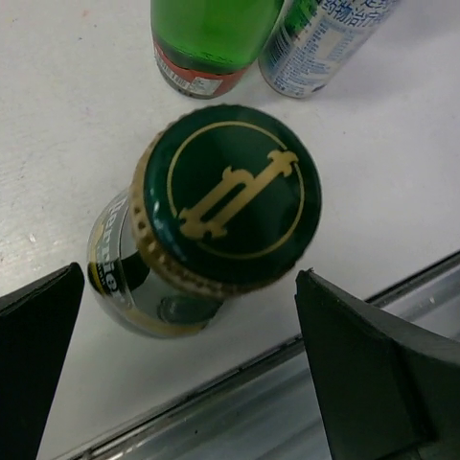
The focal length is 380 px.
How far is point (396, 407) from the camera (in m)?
0.073
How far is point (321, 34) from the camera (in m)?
0.201
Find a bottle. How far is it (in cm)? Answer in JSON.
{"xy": [207, 40], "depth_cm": 18.9}
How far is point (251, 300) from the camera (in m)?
0.239
